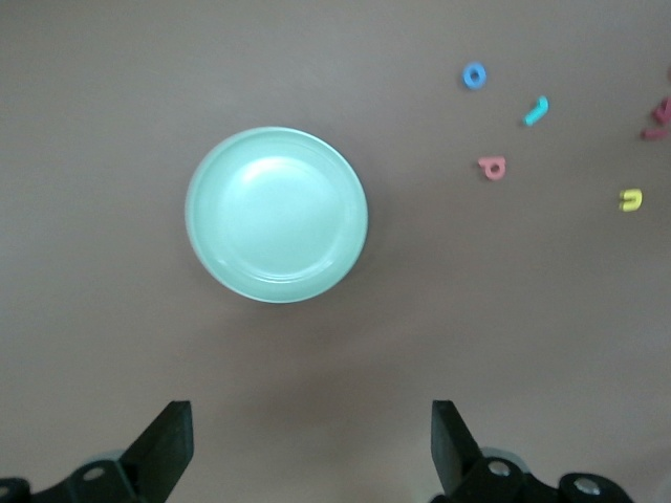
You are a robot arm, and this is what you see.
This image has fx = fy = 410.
sideways and up-down TCP shift to the green plate located at (278, 210) (millimeters; use signs: + is right and down): [-60, -88]
TCP to the green plate located at (278, 210) along tool axis (millimeters): 313
